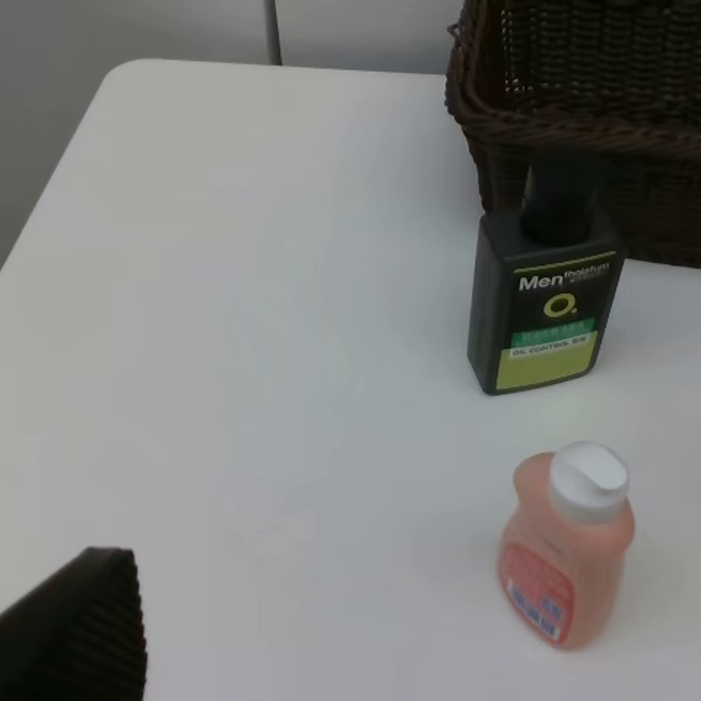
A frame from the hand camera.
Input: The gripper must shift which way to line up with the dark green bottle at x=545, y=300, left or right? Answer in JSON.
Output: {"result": "right"}
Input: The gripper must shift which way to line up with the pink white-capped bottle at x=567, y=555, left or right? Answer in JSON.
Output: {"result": "right"}
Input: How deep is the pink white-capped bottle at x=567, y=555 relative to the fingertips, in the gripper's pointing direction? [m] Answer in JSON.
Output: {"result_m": 0.215}
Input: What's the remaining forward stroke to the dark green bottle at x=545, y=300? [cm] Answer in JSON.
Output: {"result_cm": 34.5}
